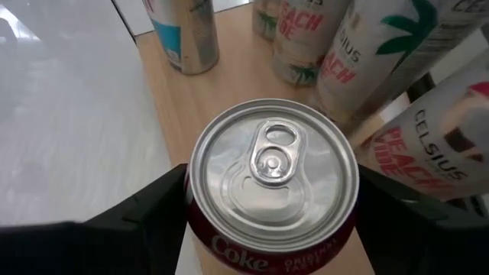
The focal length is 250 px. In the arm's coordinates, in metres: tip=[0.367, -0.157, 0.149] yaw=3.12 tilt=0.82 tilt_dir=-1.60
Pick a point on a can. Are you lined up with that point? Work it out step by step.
Can: pixel (272, 188)
Where the gripper would land if it went straight down: (266, 179)
Offset right in the image ≈ -0.001 m
Offset up in the image ≈ -0.012 m
Image right, in the arm's axes = (cos(yaw), sin(yaw)) = (cos(3.12), sin(3.12)) = (-1.000, 0.022)
Image up, in the arm's axes = (-sin(yaw), cos(yaw)) = (-0.022, -1.000)
Move = offset right * image right + offset up * image up = -0.001 * (-1.000, 0.022) + (-0.012) * (-0.022, -1.000) = (0.001, 0.012) m
New position = tip + move = (0.367, -0.157) + (0.001, 0.012) = (0.368, -0.145) m
Distance to move = sqrt(0.001^2 + 0.012^2) = 0.012 m
Lined up (within 0.02 m)? 0.012 < 0.02, so yes
